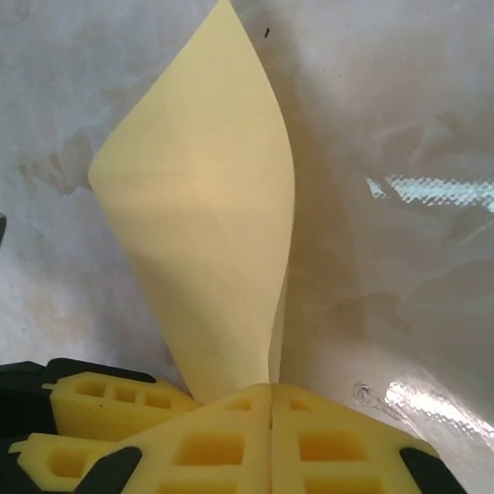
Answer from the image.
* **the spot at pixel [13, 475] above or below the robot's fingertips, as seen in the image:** Below.
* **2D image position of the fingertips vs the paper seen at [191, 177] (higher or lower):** Lower.
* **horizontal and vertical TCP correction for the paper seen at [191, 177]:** Left 0.027 m; up 0.036 m.
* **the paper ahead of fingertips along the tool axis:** 0.065 m.
